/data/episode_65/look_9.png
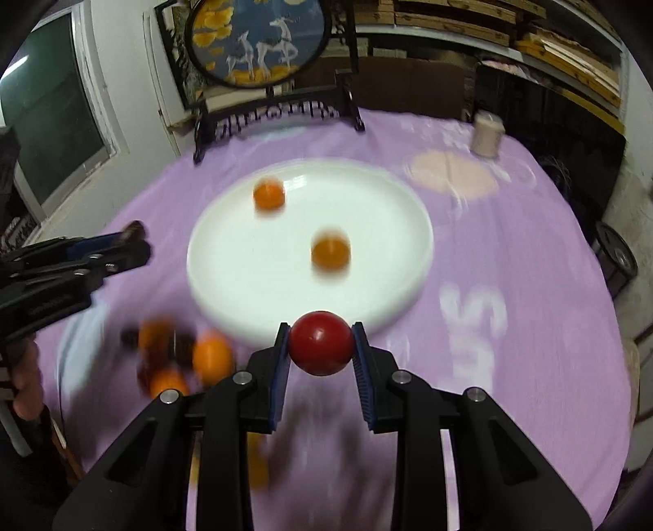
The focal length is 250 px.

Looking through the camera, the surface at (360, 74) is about 90.2 cm away.
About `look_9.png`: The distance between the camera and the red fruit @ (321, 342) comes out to 10.2 cm.
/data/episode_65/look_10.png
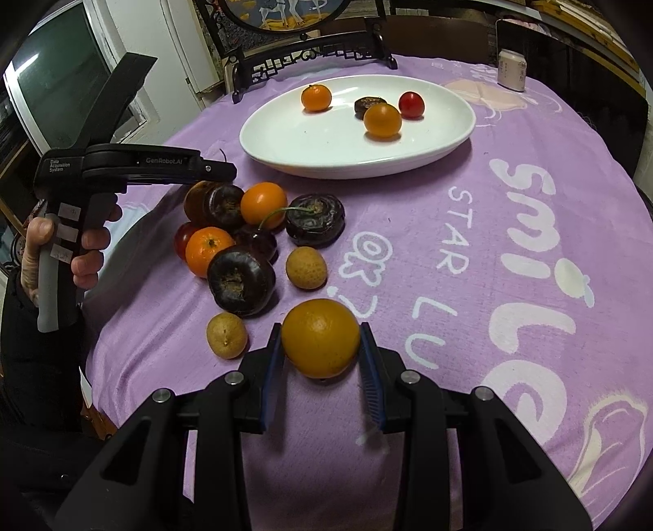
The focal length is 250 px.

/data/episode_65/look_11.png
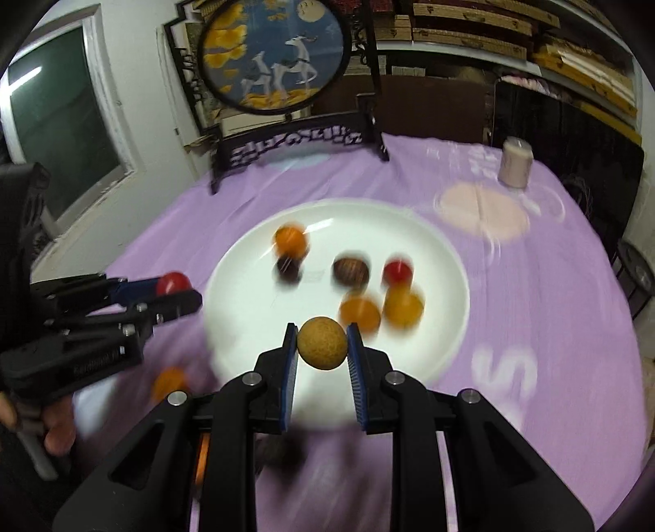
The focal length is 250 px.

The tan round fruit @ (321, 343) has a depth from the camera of 10.6 cm.
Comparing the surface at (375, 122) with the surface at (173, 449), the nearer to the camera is the surface at (173, 449).
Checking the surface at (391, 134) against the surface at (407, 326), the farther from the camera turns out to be the surface at (391, 134).
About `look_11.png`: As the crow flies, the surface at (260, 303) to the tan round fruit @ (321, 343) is 16.3 cm.
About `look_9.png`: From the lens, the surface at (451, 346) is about 18.5 cm away.
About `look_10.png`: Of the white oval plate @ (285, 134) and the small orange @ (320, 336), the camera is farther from the white oval plate.
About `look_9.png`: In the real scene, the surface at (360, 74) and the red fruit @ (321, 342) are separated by 122.7 cm, point to point.
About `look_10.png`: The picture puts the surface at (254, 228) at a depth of 17.0 cm.
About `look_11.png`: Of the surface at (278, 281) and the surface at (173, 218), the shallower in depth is the surface at (278, 281).
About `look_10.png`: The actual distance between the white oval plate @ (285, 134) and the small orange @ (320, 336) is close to 25.2 cm.
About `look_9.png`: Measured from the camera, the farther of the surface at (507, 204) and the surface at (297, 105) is the surface at (297, 105).
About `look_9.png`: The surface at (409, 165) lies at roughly 37.4 cm from the camera.
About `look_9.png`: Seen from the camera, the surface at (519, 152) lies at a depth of 40.7 cm.
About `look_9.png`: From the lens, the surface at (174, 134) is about 116.1 cm away.
